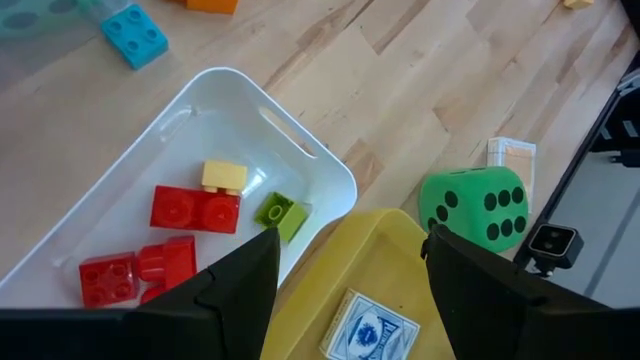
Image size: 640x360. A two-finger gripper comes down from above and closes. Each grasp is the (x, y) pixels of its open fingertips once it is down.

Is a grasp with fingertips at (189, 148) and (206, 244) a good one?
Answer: No

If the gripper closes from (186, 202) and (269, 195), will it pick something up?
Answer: No

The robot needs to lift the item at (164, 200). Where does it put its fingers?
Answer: [[182, 168], [235, 236]]

